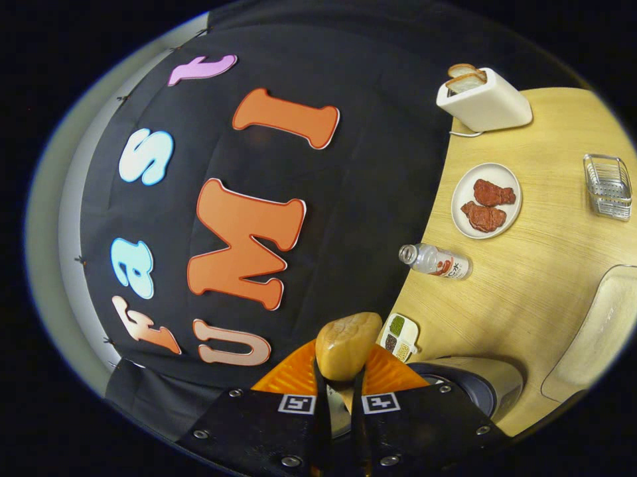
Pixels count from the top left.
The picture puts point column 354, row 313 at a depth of 65.4 cm.
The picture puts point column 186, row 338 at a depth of 57.5 cm.
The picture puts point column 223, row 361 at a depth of 63.0 cm.
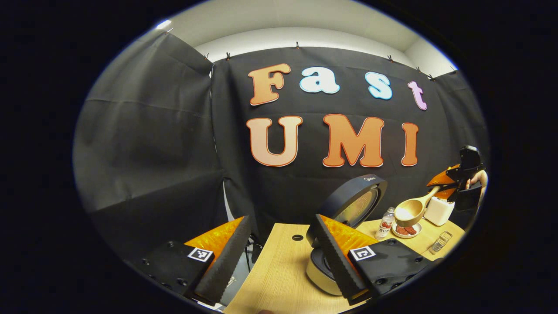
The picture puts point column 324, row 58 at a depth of 62.5 cm.
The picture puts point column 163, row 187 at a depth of 42.5 cm.
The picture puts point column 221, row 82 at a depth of 77.7 cm.
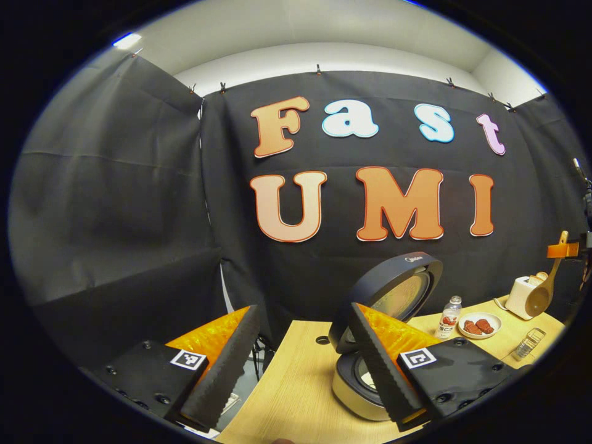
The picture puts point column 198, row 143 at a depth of 82.6 cm.
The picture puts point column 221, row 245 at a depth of 88.7 cm.
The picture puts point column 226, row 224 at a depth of 87.4 cm.
